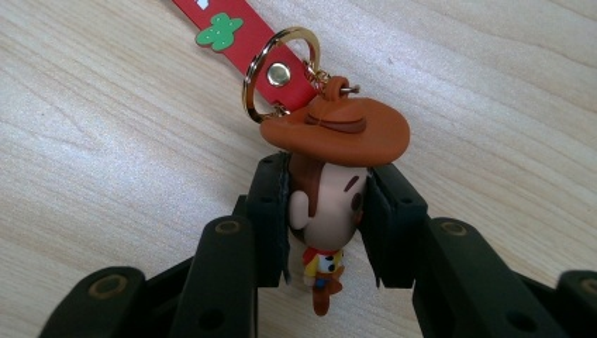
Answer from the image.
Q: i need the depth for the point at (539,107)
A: 11.5 cm.
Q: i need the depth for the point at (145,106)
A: 10.1 cm.
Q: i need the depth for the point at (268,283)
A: 7.9 cm.
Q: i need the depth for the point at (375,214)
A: 8.1 cm.
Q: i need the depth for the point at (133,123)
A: 10.1 cm.
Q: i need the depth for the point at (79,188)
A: 10.3 cm.
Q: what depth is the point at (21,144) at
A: 9.9 cm.
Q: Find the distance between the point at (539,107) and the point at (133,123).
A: 14.7 cm.
